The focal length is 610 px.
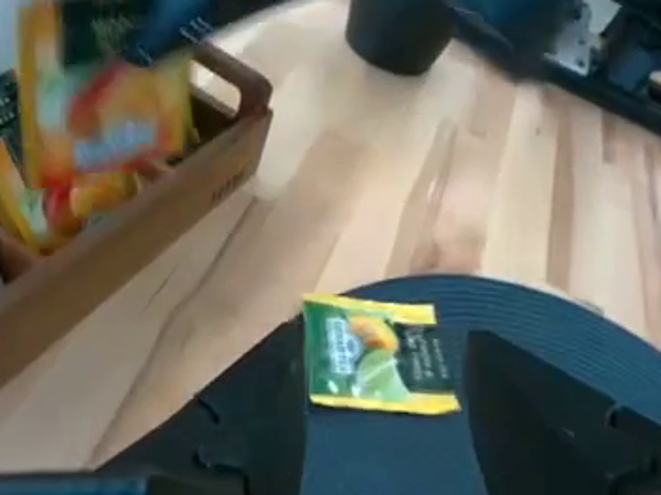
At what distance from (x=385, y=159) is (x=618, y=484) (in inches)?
14.94

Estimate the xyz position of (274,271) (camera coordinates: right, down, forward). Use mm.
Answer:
(-31, 13, 332)

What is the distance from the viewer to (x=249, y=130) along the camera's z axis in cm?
33.4

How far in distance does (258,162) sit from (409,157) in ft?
0.404

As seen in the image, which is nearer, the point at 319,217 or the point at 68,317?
the point at 68,317

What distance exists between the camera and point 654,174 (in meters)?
0.536

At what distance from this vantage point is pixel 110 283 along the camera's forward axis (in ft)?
0.933

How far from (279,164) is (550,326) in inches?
7.72

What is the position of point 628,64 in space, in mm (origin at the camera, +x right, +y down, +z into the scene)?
(283, -174, 571)

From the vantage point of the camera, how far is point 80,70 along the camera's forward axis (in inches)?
8.17

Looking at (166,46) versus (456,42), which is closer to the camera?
(166,46)

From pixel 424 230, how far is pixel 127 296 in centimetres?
18.9

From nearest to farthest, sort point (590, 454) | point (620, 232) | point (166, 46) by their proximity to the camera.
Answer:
point (590, 454) < point (166, 46) < point (620, 232)

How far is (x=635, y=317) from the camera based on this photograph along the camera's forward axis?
39.9 cm

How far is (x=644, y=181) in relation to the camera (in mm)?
520

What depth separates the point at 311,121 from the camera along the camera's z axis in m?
0.433

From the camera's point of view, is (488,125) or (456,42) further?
(456,42)

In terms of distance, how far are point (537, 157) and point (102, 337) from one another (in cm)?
36.5

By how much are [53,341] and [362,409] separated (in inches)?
5.60

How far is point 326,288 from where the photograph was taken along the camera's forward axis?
13.21 inches

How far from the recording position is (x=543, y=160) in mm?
493

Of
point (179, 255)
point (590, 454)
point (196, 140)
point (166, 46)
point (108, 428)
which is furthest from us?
point (196, 140)

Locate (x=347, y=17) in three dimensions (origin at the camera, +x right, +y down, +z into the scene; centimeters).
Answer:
(1.4, -19.4, 51.4)
